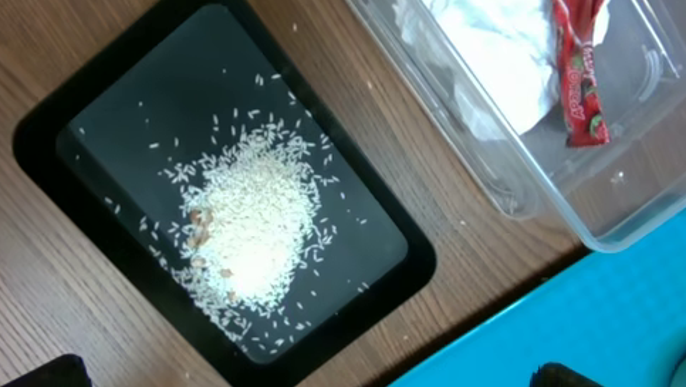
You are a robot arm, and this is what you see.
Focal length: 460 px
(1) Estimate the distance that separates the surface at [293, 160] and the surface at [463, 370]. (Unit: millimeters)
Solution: 240
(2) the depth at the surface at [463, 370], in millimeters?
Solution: 410
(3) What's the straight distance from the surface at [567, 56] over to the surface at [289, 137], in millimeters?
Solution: 208
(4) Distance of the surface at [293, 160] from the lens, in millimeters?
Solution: 361
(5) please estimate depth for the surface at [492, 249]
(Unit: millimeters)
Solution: 397
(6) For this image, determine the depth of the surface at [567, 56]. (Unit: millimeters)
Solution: 340
